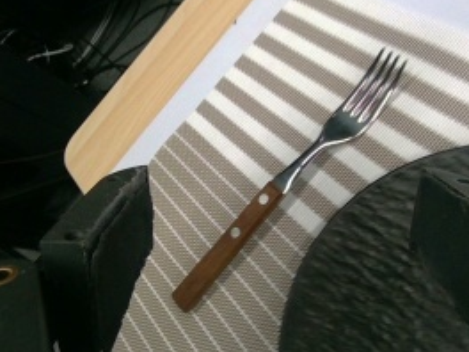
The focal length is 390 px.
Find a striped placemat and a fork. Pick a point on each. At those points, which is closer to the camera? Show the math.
Striped placemat: pixel (228, 121), depth ≈ 28.7 cm
Fork: pixel (299, 171), depth ≈ 24.2 cm
Depths: 24.2 < 28.7
Closer to the camera: fork
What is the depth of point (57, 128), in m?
1.16
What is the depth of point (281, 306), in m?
0.22
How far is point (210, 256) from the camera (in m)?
0.24
